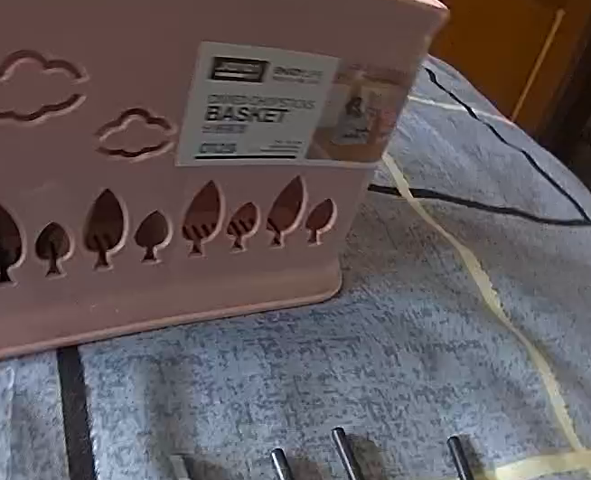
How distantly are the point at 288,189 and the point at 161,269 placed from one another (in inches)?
1.75

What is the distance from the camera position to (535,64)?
5.329 feet

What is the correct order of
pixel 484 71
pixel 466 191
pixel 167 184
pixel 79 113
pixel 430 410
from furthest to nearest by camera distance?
pixel 484 71 > pixel 466 191 > pixel 430 410 > pixel 167 184 > pixel 79 113

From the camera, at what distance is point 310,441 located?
147 mm

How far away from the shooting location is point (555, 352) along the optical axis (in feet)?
0.708

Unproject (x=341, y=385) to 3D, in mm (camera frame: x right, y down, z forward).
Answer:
(14, 44, 167)

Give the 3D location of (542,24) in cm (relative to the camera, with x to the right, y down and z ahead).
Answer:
(77.1, -71.3, 152.6)

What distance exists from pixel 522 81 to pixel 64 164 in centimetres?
180.0

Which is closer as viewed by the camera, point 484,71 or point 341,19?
point 341,19

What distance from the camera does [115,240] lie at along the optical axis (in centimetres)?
14.7

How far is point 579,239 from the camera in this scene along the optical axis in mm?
323

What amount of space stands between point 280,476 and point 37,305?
8.2 centimetres

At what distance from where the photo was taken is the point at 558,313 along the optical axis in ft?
0.791

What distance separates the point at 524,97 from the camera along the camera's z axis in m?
1.697

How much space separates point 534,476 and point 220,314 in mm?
117

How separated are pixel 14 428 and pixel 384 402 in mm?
109

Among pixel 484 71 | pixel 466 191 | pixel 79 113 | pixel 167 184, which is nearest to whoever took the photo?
pixel 79 113

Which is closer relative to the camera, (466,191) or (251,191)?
(251,191)

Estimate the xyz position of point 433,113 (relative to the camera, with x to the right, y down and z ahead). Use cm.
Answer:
(10.6, -10.1, 41.2)

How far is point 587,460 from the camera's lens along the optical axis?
0.571 ft

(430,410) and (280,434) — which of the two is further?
(430,410)

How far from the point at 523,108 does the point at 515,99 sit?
57 millimetres

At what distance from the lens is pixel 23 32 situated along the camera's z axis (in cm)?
9.8
